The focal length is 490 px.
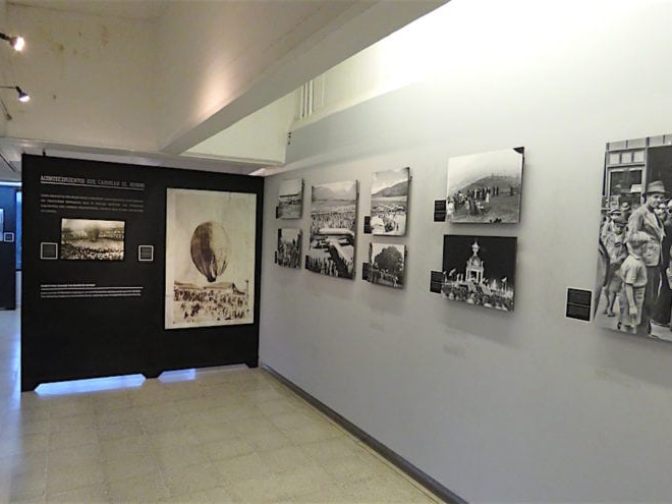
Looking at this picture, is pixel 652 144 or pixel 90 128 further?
pixel 90 128

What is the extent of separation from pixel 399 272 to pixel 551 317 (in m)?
1.29

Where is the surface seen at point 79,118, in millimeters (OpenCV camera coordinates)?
(-2476, -1291, 4733)

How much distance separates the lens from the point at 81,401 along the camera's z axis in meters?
4.92

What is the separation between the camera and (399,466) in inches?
143

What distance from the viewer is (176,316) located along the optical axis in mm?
5865

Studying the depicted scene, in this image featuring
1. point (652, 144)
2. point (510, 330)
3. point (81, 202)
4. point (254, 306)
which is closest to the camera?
point (652, 144)

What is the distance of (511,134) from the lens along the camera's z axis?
2.79 meters

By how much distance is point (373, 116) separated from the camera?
3974 millimetres

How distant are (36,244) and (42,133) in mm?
1252

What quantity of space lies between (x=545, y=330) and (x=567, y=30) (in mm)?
1572

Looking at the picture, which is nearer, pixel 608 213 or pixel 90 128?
pixel 608 213

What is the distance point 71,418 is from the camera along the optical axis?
4470 mm

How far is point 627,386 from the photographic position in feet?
7.20

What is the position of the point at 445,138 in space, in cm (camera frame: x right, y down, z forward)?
(74, -76, 325)

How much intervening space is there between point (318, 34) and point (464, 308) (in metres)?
1.91

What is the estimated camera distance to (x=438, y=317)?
3310 mm

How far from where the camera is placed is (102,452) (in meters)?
3.83

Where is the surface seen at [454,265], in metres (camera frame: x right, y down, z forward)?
(0.77, 0.09, 3.12)

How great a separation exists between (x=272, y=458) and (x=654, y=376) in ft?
9.12

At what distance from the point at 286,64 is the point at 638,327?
1978 millimetres

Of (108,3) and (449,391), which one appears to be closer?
(449,391)

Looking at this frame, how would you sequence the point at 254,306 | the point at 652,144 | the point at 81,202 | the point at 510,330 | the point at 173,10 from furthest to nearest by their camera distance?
the point at 254,306 → the point at 81,202 → the point at 173,10 → the point at 510,330 → the point at 652,144
